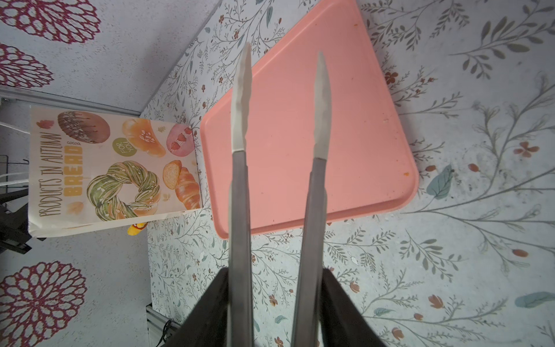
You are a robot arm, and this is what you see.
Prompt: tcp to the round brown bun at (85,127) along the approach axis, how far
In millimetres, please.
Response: 281 millimetres.

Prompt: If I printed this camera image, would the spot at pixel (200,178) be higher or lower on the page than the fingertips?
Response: In the camera image, the spot at pixel (200,178) appears higher than the fingertips.

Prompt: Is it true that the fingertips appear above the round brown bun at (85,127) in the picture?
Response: Nope.

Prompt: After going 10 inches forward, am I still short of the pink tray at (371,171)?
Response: Nope

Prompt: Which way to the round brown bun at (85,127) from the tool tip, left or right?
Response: Left, I think.

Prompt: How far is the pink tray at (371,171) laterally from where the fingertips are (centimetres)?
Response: Roughly 11.6 centimetres right.

